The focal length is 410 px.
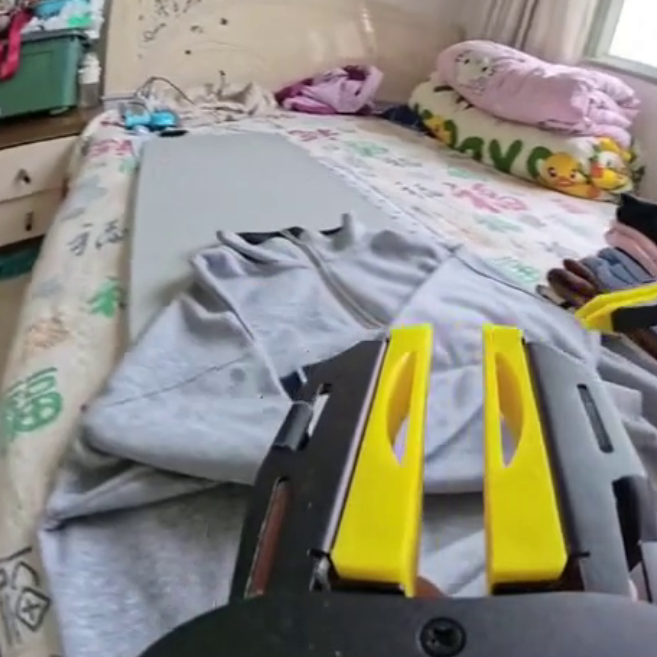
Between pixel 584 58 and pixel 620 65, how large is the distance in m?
0.243

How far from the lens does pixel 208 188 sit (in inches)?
35.94

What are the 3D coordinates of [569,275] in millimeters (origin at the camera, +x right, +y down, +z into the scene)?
(404, -92, 596)

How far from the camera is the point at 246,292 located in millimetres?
546

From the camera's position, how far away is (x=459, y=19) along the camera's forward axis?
7.098 feet

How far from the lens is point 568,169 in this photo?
126.3cm

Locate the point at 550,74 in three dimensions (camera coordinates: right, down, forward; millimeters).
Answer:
(806, -1017, 1223)

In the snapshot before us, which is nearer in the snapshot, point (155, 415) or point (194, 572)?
point (194, 572)

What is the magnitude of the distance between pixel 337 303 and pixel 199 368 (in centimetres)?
20.1

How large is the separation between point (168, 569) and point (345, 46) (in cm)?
254.8

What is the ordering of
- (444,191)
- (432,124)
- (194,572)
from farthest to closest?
(432,124), (444,191), (194,572)

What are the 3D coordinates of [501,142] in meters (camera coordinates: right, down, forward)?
(0.680, -0.783, 1.455)

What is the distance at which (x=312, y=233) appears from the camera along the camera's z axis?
691 millimetres

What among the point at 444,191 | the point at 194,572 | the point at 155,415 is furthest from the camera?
the point at 444,191

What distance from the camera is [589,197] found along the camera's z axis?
1.343m

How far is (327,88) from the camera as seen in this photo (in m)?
1.958

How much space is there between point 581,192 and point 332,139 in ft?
3.354

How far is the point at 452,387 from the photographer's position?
0.415m

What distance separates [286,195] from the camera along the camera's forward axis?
0.902 meters

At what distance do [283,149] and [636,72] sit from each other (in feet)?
5.918

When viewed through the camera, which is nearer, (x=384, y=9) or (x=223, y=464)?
(x=223, y=464)

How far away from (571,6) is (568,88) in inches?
37.75
